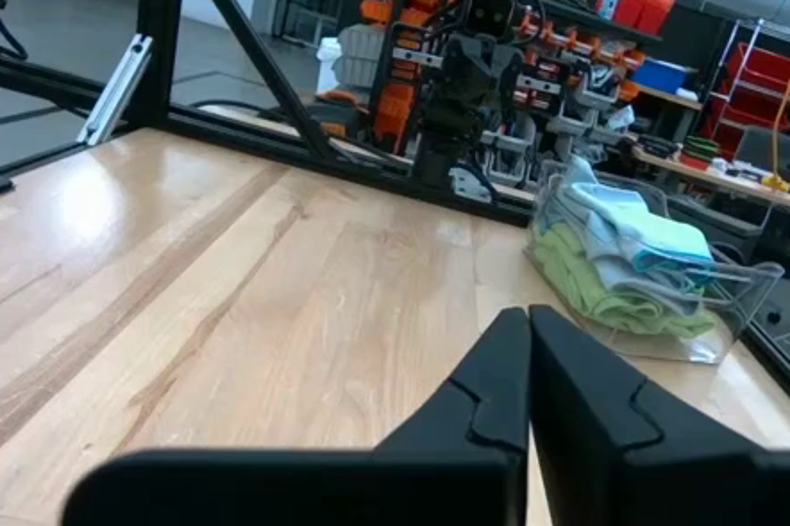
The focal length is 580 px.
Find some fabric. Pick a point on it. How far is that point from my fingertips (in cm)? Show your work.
Where the fingertips would meet: at (524, 331), depth ~ 10.9 cm
Fabric: at (621, 308), depth ~ 54.2 cm
Ahead = object depth - fingertip depth = 54.2 - 10.9 = 43.3 cm
Right of the fingertips ~ 13.2 cm
Down from the fingertips ~ 5.2 cm
Straight-line distance = sqrt(ahead**2 + right**2 + down**2) = sqrt(43.3**2 + 13.2**2 + 5.2**2) = 45.6 cm
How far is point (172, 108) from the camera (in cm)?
74.8
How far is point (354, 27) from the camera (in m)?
2.791
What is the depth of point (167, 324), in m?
0.376
